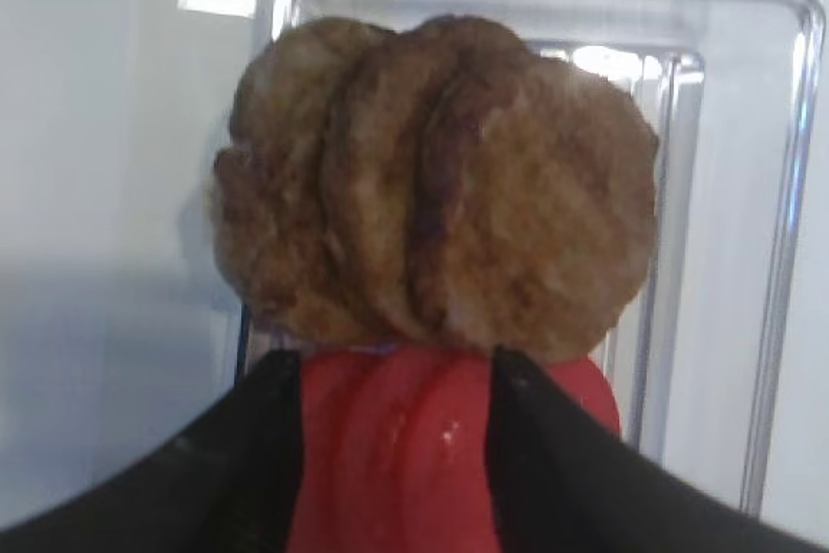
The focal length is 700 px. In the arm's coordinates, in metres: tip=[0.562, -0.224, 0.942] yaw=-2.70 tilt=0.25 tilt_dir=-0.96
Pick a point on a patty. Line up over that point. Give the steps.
Patty: pixel (532, 237)
Going straight down, the gripper lands at: (405, 349)
Offset right in the image ≈ 0.033 m
Offset up in the image ≈ 0.030 m
Image right, in the arm's axes = (cos(yaw), sin(yaw)) = (cos(-2.70), sin(-2.70)) = (-0.904, -0.427)
Image up, in the arm's axes = (-sin(yaw), cos(yaw)) = (0.427, -0.904)
Move = offset right × image right + offset up × image up = 0.033 × (-0.904, -0.427) + 0.030 × (0.427, -0.904) = (-0.017, -0.041) m
New position = tip + move = (0.562, -0.224) + (-0.017, -0.041) = (0.545, -0.265) m
Length of the move = √((-0.017)² + (-0.041)²) = 0.044 m
Lined up already (within 0.02 m)? 0.044 ≥ 0.02, so no
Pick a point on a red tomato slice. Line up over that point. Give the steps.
Red tomato slice: pixel (369, 517)
Going straight down, the gripper lands at: (405, 349)
Offset right in the image ≈ -0.009 m
Offset up in the image ≈ -0.047 m
Image right, in the arm's axes = (cos(yaw), sin(yaw)) = (cos(-2.70), sin(-2.70)) = (-0.904, -0.427)
Image up, in the arm's axes = (-sin(yaw), cos(yaw)) = (0.427, -0.904)
Move = offset right × image right + offset up × image up = -0.009 × (-0.904, -0.427) + (-0.047) × (0.427, -0.904) = (-0.012, 0.046) m
New position = tip + move = (0.562, -0.224) + (-0.012, 0.046) = (0.550, -0.178) m
Length of the move = √((-0.012)² + 0.046²) = 0.048 m
Lined up already (within 0.02 m)? 0.048 ≥ 0.02, so no
